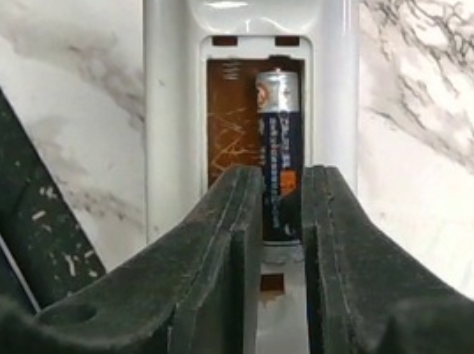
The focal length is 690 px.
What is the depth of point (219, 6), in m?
0.147
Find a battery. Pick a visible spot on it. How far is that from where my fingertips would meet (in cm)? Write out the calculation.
Where the fingertips would meet: pixel (283, 185), depth ~ 14.9 cm
Battery: pixel (277, 88), depth ~ 15.2 cm
Ahead = object depth - fingertip depth = 15.2 - 14.9 = 0.3 cm
Right of the fingertips ~ -0.1 cm
Down from the fingertips ~ -2.1 cm
Straight-line distance = sqrt(ahead**2 + right**2 + down**2) = sqrt(0.3**2 + (-0.1)**2 + (-2.1)**2) = 2.1 cm
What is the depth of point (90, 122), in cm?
32.8
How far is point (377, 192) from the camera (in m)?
0.316
